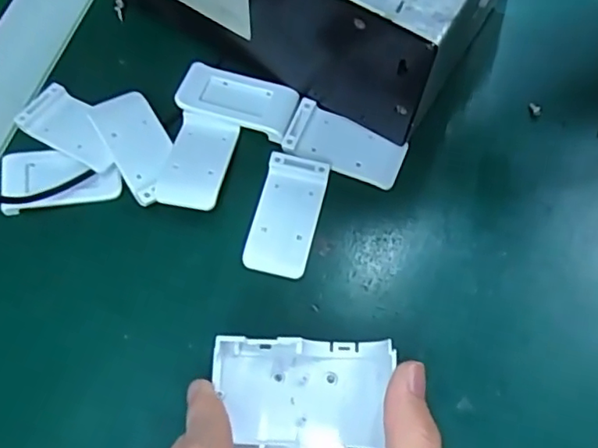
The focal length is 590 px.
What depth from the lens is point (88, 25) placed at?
0.30 metres

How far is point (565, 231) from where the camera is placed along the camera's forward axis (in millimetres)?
274

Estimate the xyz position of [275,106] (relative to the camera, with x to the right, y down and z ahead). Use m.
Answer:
(-0.011, -0.056, 0.281)

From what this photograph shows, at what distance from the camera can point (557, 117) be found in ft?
0.94

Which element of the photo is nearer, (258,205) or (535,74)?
(258,205)

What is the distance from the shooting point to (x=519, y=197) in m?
0.27

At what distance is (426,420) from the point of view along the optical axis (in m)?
0.20

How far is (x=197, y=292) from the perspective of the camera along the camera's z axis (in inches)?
10.10

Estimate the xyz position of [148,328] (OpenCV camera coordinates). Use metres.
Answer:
(-0.064, 0.045, 0.251)

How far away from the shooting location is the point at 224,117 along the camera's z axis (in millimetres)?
278

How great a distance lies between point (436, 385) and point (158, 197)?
0.14 meters

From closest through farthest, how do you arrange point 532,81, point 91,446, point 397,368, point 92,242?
point 397,368 < point 91,446 < point 92,242 < point 532,81

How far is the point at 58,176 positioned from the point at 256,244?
97 mm

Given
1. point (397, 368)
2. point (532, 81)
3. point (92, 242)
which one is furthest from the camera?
point (532, 81)

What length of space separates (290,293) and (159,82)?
0.412 feet

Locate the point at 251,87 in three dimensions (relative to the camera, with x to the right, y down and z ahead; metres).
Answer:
(-0.023, -0.067, 0.285)

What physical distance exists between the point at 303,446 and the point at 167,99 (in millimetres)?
169

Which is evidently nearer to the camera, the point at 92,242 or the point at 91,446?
the point at 91,446

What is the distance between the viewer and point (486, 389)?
0.24 metres

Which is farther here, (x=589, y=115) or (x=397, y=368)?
(x=589, y=115)

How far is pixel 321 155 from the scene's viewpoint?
0.28 meters

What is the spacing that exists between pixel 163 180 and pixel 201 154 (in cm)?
2.2

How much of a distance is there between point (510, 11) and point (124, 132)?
0.680ft
